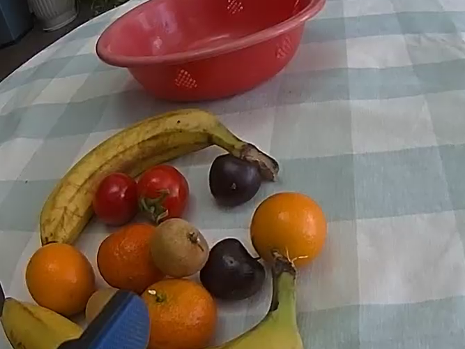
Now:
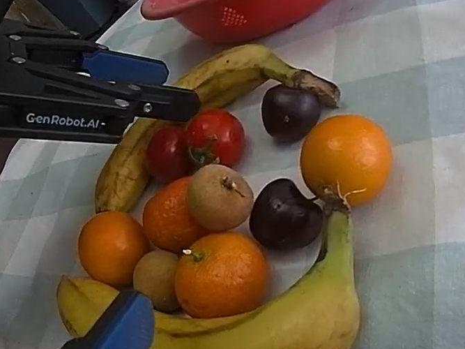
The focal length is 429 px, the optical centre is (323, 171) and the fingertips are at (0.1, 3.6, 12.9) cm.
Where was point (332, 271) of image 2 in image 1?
[283, 319]
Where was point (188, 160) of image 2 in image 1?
[137, 208]
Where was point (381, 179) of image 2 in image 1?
[317, 249]
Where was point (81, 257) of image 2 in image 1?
[28, 283]
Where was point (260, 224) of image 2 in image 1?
[212, 275]
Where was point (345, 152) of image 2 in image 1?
[294, 224]
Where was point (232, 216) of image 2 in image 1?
[192, 266]
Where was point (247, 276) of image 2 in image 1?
[203, 318]
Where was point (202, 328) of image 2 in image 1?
out of view
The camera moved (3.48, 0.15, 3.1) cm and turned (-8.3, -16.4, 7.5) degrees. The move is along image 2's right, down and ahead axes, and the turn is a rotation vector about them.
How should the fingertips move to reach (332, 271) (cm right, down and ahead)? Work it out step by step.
Same point in image 1: (283, 319)
Lens distortion: small
Corrected for the turn = (283, 319) rotated by (8.3, 16.4, -7.5) degrees = (421, 250)
Disparity in x = 421 - 332 = 89 px
Pixels from centre = 421 - 323 = 98 px
Depth = (focal length * move right - pixels from centre * move ahead) / disparity = (429 * 3.48 - 98 * 3.1) / 89 = (1492.92 - 303.8) / 89 = 1189.12 / 89 = 13.4 cm
Right of the camera = (x - centre x) * depth / focal length = (332 - 323) * 13.4 / 429 = 0.3 cm
Down from the camera = (y - centre y) * depth / focal length = (271 - 171) * 13.4 / 429 = 3.1 cm
From the fingertips = (right, down, depth) - fingertips = (0.3, 3.1, 13.4) - (0.1, 3.6, 12.9) = (0.2, -0.5, 0.5) cm
Between the fingers? maybe
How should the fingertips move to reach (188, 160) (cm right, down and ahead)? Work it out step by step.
Same point in image 1: (137, 208)
Lens distortion: too large to triangulate
Estimated depth: about 22.2 cm
Right of the camera: about -7.3 cm
Down from the camera: about -0.6 cm
From the fingertips = (right, down, depth) - fingertips = (-7.3, -0.6, 22.2) - (0.1, 3.6, 12.9) = (-7.4, -4.2, 9.3) cm
Between the fingers? no
